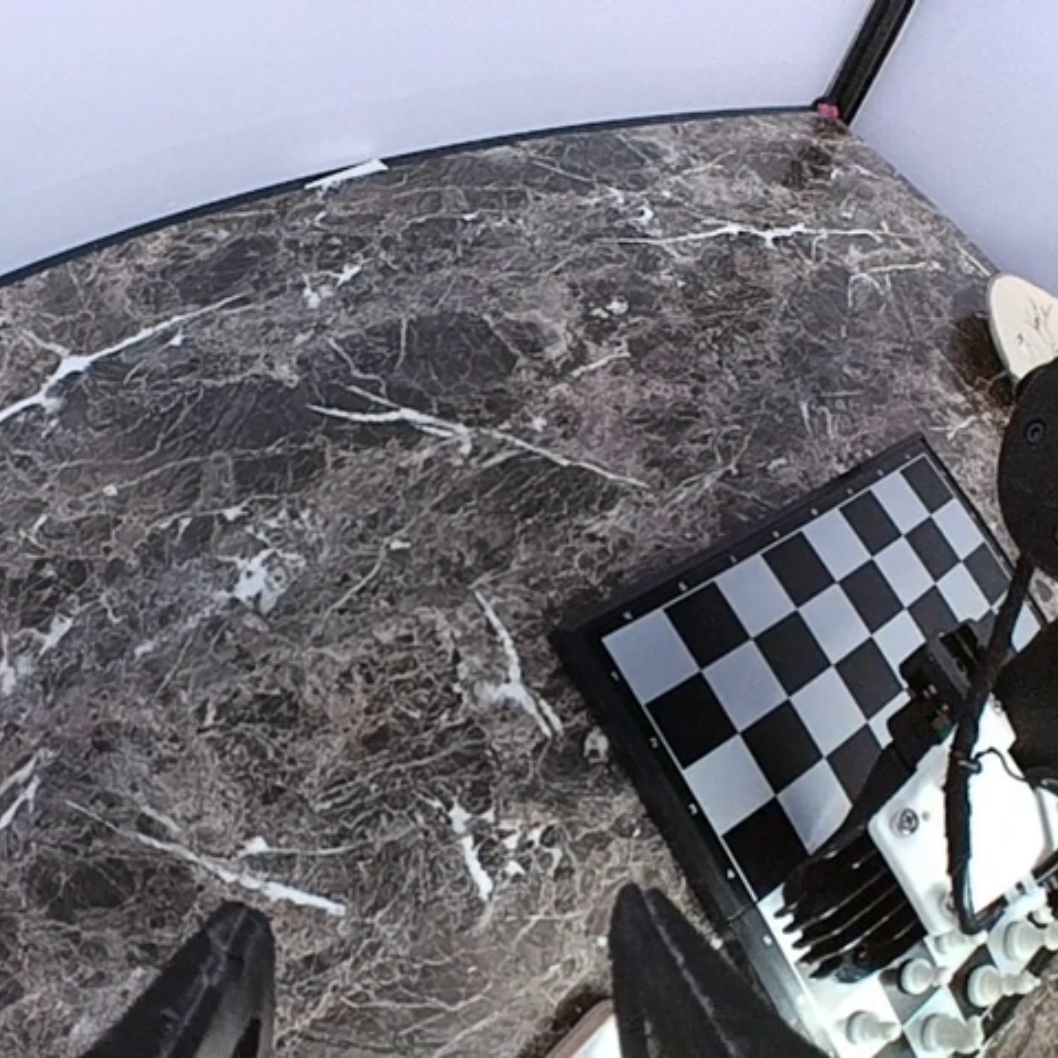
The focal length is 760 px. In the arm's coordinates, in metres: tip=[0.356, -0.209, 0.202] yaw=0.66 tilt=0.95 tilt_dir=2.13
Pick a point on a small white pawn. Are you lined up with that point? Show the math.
Small white pawn: at (865, 1026)
Going straight down, the gripper lands at: (371, 931)
Gap right in the picture: about 0.197 m
Gap up in the picture: about -0.061 m
Picture right, in the arm's axes = (cos(yaw), sin(yaw)) = (cos(0.66), sin(0.66)) = (0.790, 0.613)
Picture up, in the arm's axes = (-sin(yaw), cos(yaw)) = (-0.613, 0.790)
Move = gap right * picture right + gap up * picture up = 0.197 * (0.790, 0.613) + (-0.061) * (-0.613, 0.790) = (0.193, 0.073) m
Goal = tip + move = (0.356, -0.209) + (0.193, 0.073) = (0.549, -0.136) m
Length of the move = sqrt(0.193^2 + 0.073^2) = 0.206 m
Lined up (within 0.02 m)? 0.206 >= 0.02, so no
